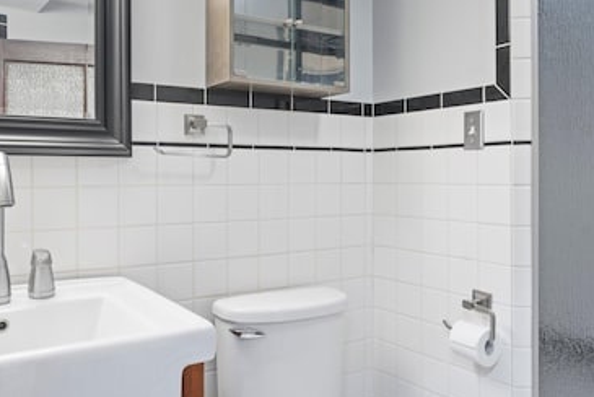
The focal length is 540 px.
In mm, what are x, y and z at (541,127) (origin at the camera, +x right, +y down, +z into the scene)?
(733, -216, 1672)

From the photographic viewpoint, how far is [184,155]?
169 centimetres

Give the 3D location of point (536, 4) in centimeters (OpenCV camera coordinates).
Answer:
(71, -58, 165)

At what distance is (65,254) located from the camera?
1483 mm

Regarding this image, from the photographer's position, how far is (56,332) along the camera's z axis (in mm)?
1294

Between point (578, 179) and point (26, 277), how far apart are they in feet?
5.24

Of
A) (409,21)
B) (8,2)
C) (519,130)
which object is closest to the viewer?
(8,2)

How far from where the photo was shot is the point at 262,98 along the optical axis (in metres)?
1.86

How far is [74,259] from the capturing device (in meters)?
1.50

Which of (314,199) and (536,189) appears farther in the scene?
(314,199)

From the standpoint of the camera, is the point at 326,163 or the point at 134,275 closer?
the point at 134,275

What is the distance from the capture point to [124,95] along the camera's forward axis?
1.52m

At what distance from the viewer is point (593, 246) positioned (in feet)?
5.45

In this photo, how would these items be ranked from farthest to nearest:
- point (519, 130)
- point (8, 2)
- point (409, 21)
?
point (409, 21), point (519, 130), point (8, 2)

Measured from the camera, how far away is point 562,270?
1684 mm

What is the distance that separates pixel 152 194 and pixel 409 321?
1.04 metres

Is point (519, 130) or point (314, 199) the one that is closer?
point (519, 130)

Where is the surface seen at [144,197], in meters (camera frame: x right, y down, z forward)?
(-0.46, 0.00, 1.62)

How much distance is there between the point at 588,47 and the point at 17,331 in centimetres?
174

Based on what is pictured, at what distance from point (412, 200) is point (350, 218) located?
0.82 ft

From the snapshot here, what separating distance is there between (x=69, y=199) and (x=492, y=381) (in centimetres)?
137

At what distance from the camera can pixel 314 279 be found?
201 centimetres

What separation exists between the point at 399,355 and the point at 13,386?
1.49m
